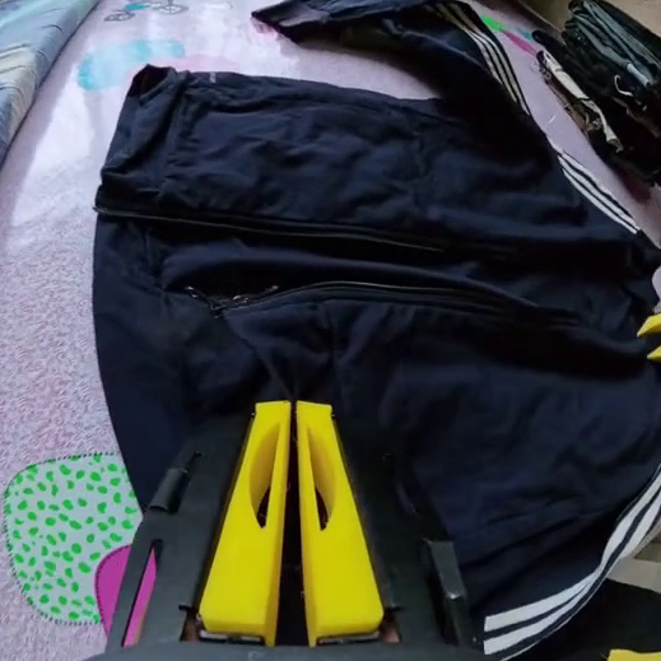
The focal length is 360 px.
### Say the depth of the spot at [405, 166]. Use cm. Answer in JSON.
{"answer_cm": 39.1}

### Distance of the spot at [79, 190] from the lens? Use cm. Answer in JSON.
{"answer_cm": 30.0}

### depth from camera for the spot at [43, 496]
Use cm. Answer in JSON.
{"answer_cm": 19.7}

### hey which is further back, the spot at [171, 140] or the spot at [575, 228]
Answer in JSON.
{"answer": "spot at [575, 228]"}

